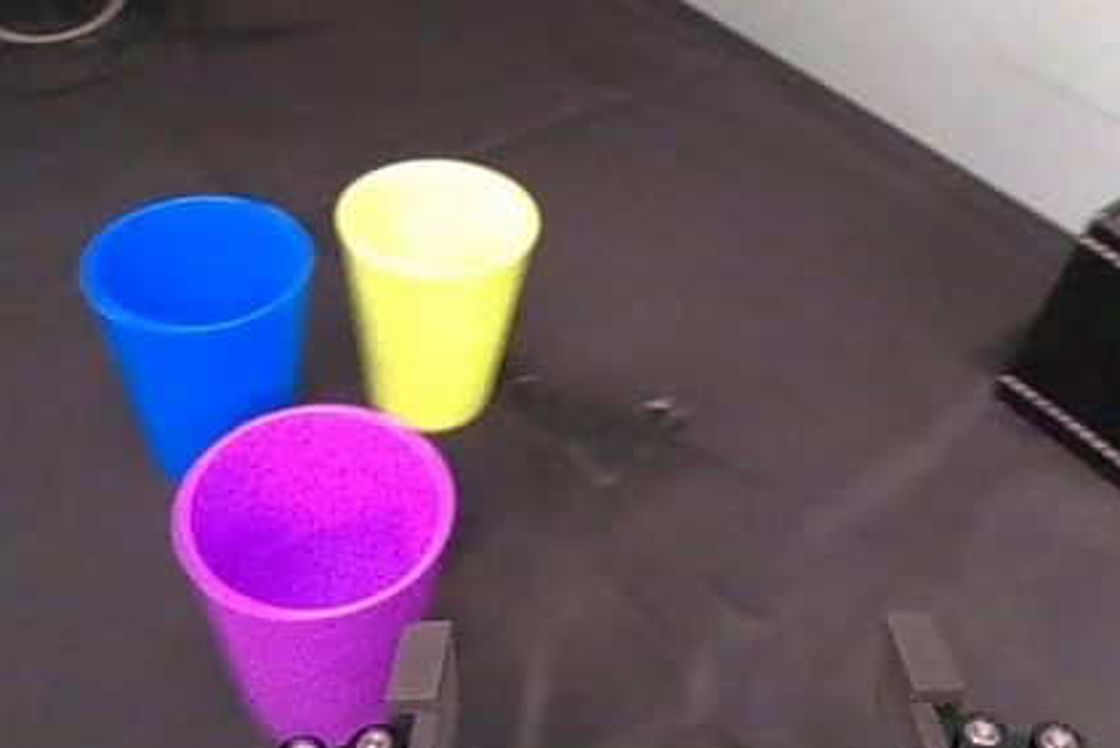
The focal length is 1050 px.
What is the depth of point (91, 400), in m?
0.371
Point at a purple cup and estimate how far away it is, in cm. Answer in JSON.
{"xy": [317, 552], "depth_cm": 30.5}
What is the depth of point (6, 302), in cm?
40.1
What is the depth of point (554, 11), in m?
0.659
